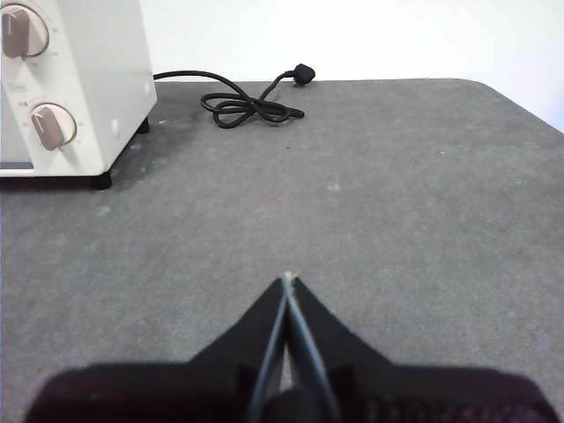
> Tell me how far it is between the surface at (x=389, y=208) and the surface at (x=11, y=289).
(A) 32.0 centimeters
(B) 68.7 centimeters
(A) 32.0 centimeters
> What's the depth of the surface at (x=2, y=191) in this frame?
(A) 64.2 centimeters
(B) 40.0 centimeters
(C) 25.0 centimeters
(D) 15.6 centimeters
(B) 40.0 centimeters
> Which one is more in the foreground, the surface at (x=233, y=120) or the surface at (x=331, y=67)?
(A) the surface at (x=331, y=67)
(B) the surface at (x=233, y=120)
(B) the surface at (x=233, y=120)
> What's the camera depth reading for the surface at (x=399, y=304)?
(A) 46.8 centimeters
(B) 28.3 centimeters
(B) 28.3 centimeters
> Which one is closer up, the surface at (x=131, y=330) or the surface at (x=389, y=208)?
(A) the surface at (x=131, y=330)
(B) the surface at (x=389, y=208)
(A) the surface at (x=131, y=330)
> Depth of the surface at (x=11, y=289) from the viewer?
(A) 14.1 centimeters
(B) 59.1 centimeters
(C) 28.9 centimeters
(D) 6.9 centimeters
(C) 28.9 centimeters
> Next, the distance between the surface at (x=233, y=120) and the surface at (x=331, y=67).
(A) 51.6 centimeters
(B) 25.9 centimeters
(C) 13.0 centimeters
(B) 25.9 centimeters
